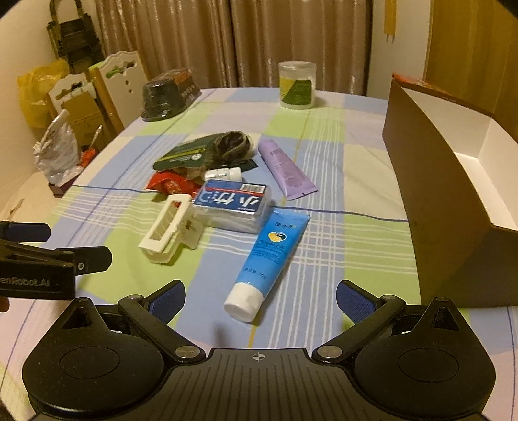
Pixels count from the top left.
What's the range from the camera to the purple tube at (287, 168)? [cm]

31.6

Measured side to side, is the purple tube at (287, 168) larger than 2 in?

no

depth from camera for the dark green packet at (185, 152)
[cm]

33.0

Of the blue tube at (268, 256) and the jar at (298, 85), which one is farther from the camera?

jar

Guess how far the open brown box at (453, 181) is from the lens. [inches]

6.0

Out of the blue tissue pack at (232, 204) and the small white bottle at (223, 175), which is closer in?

blue tissue pack

